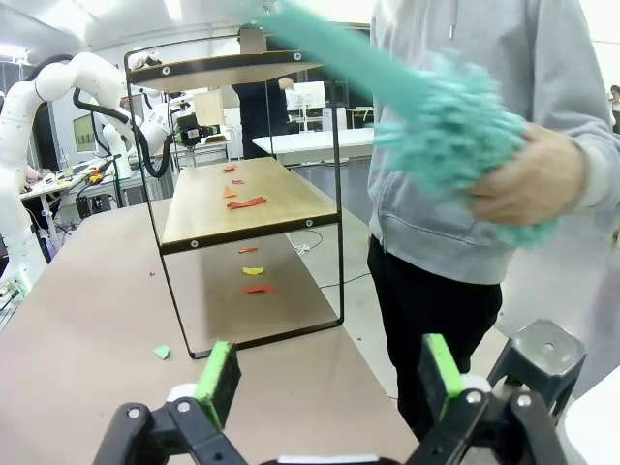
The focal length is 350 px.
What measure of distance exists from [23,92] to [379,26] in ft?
3.090

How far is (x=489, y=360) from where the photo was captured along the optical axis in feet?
4.541

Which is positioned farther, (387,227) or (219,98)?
(219,98)

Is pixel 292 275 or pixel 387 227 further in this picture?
pixel 387 227

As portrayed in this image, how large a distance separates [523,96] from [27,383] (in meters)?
0.792

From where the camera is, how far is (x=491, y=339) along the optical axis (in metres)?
1.515

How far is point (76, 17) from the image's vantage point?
10.506 feet

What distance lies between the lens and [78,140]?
2.988 metres

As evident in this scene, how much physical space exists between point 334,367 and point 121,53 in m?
5.137

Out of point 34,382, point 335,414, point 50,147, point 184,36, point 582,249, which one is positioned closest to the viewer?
point 335,414

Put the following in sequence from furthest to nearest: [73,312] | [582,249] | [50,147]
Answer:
[50,147], [582,249], [73,312]

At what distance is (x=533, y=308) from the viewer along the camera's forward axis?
1.636 m

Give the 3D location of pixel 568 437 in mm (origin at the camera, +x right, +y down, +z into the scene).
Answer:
(267, 202, 245)

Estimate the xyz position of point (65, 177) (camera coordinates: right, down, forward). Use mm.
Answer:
(-1928, -498, 2264)

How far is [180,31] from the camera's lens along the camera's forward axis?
12.897ft

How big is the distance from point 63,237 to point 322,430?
8.792ft

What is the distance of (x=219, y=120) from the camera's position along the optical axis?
2.346m

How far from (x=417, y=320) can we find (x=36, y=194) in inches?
101.16

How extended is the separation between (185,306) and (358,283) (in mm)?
1673

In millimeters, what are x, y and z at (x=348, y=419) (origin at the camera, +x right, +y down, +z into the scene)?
(39, 181, 320)

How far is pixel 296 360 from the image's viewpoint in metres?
0.404

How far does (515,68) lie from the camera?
36.3 cm

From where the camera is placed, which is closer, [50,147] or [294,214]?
[294,214]
